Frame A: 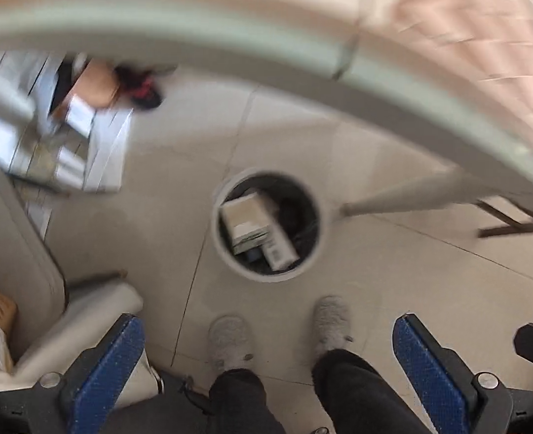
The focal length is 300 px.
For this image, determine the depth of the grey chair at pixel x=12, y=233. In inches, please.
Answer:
16.0 in
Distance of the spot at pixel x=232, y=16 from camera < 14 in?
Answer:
yep
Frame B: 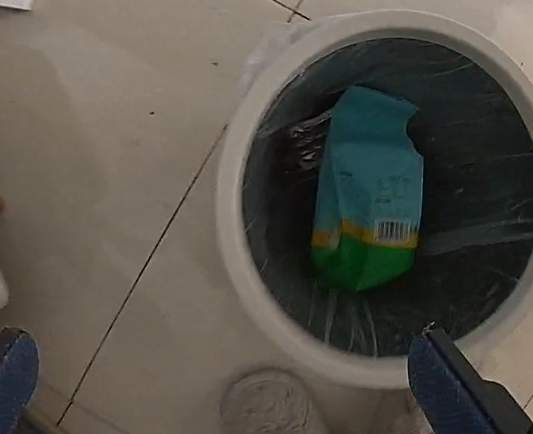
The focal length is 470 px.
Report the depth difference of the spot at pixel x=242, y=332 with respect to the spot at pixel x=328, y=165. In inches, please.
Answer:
5.6 in
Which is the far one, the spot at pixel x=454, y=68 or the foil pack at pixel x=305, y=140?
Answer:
the foil pack at pixel x=305, y=140
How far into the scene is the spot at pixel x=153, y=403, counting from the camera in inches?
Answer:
22.4 in
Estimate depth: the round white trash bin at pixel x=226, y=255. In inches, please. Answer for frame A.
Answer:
24.0 in
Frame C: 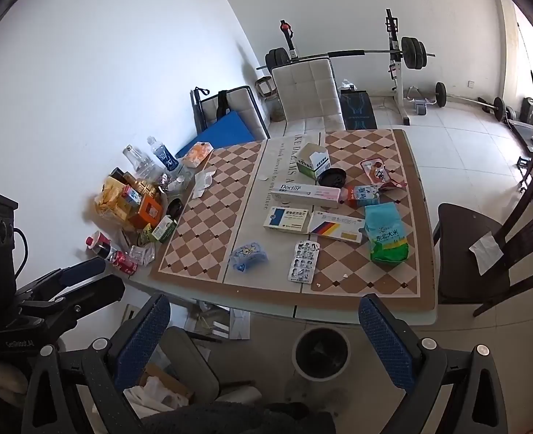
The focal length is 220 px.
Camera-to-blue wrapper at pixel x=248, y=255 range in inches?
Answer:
22.6 in
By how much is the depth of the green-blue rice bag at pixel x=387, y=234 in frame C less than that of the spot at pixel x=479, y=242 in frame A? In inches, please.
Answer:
19.9 in
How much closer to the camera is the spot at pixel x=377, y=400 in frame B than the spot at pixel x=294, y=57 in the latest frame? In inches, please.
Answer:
44.0 in
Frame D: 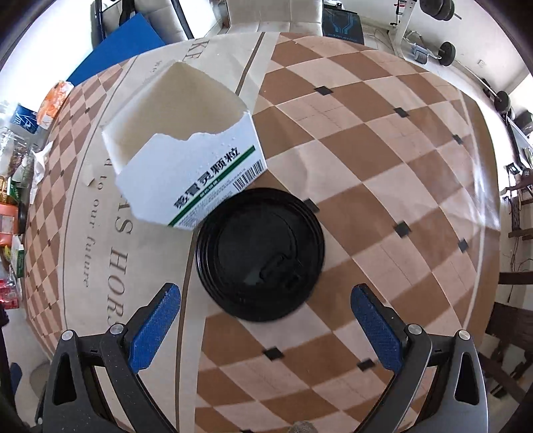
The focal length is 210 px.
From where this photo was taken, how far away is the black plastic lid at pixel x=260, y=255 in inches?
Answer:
5.8 in
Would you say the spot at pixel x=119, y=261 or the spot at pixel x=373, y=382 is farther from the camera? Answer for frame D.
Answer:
the spot at pixel x=119, y=261
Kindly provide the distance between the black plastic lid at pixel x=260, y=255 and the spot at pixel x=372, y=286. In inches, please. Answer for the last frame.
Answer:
3.5 in
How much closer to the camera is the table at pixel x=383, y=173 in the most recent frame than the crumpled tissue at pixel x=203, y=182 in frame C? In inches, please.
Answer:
28.4 in
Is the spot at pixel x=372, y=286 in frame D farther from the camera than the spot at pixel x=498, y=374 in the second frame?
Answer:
nope
